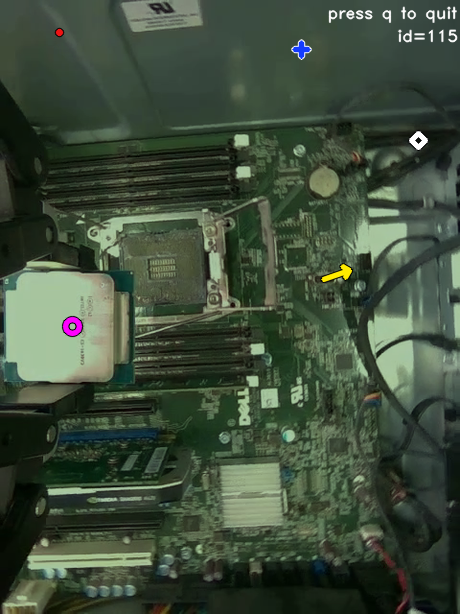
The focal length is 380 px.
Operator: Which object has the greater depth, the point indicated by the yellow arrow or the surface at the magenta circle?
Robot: point indicated by the yellow arrow
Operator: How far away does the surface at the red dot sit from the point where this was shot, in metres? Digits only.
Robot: 0.161
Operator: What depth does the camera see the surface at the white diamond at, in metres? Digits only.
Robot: 0.272
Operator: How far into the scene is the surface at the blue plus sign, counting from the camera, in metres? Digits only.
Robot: 0.181
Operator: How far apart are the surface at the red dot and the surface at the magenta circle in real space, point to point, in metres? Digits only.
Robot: 0.128
